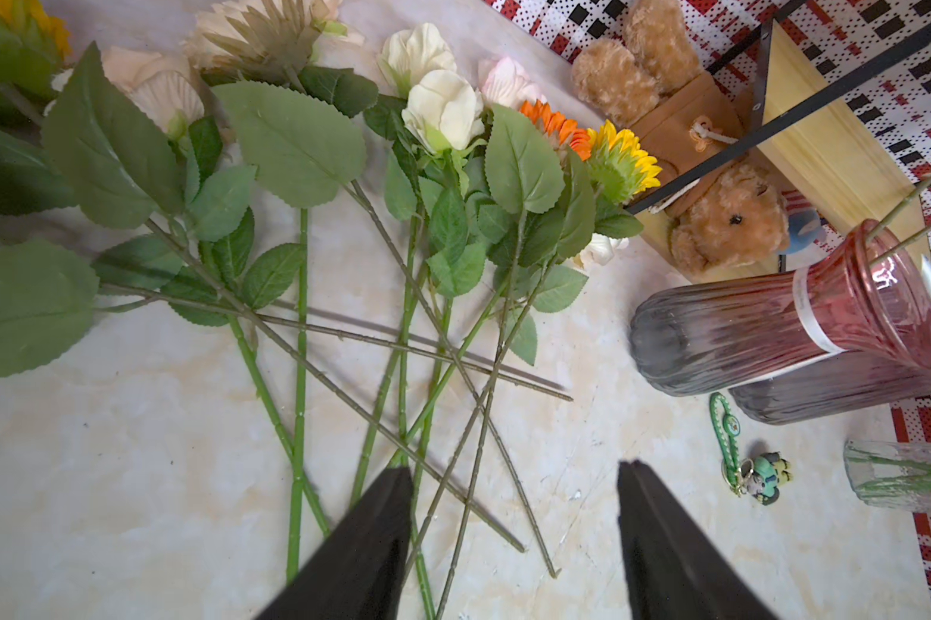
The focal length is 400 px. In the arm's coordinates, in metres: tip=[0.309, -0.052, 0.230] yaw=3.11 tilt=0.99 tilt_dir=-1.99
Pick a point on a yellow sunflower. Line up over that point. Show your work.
Yellow sunflower: at (625, 160)
Going straight down, the gripper lands at: (350, 462)
Error right in the image ≈ 0.197 m
Error up in the image ≈ 0.244 m
Image right, in the arm's axes = (cos(yaw), sin(yaw)) = (cos(3.11), sin(3.11)) = (-1.000, 0.032)
Image up, in the arm's axes = (-sin(yaw), cos(yaw)) = (-0.032, -1.000)
Move = error right × image right + error up × image up = 0.197 × (-1.000, 0.032) + 0.244 × (-0.032, -1.000) = (-0.205, -0.238) m
Target = tip + move = (0.309, -0.052) + (-0.205, -0.238) = (0.104, -0.290) m
Length of the move = √((-0.205)² + (-0.238)²) = 0.314 m
Lined up to begin with (within 0.02 m)? 0.314 ≥ 0.02, so no
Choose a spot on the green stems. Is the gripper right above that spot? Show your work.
Green stems: at (301, 340)
Going straight down, the gripper lands at: (350, 462)
Error right in the image ≈ -0.045 m
Error up in the image ≈ 0.071 m
Image right, in the arm's axes = (cos(yaw), sin(yaw)) = (cos(3.11), sin(3.11)) = (-1.000, 0.032)
Image up, in the arm's axes = (-sin(yaw), cos(yaw)) = (-0.032, -1.000)
Move = error right × image right + error up × image up = -0.045 × (-1.000, 0.032) + 0.071 × (-0.032, -1.000) = (0.043, -0.072) m
Target = tip + move = (0.309, -0.052) + (0.043, -0.072) = (0.352, -0.124) m
Length of the move = √(0.043² + (-0.072)²) = 0.084 m
Lined up (within 0.02 m)? 0.084 ≥ 0.02, so no
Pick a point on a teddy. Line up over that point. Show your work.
Teddy: at (728, 214)
Going straight down, the gripper lands at: (350, 462)
Error right in the image ≈ 0.338 m
Error up in the image ≈ 0.225 m
Image right, in the arm's axes = (cos(yaw), sin(yaw)) = (cos(3.11), sin(3.11)) = (-1.000, 0.032)
Image up, in the arm's axes = (-sin(yaw), cos(yaw)) = (-0.032, -1.000)
Move = error right × image right + error up × image up = 0.338 × (-1.000, 0.032) + 0.225 × (-0.032, -1.000) = (-0.345, -0.214) m
Target = tip + move = (0.309, -0.052) + (-0.345, -0.214) = (-0.036, -0.266) m
Length of the move = √((-0.345)² + (-0.214)²) = 0.406 m
Lined up to begin with (within 0.02 m)? 0.406 ≥ 0.02, so no
